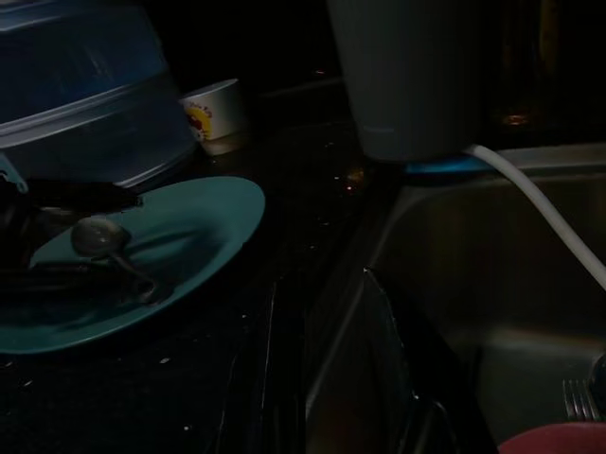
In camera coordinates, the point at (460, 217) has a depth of 353 millimetres.
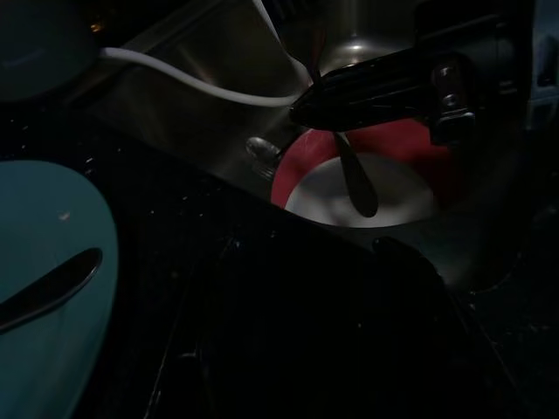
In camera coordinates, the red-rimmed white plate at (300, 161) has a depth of 424 millimetres.
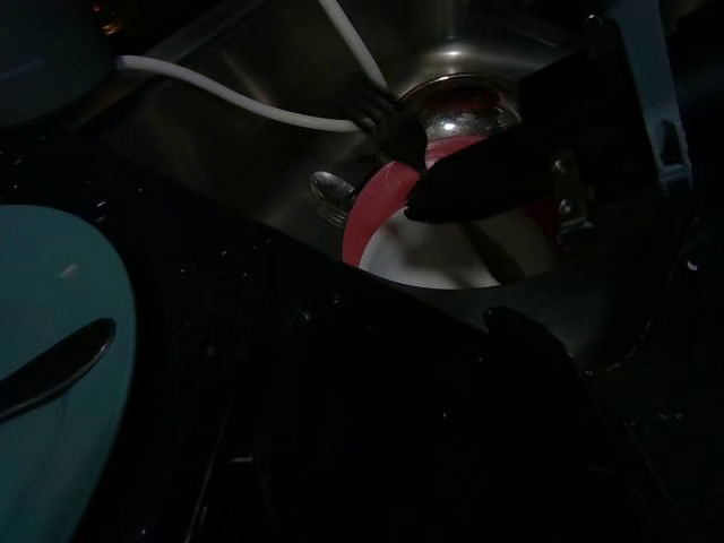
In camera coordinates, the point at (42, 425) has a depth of 159 millimetres.
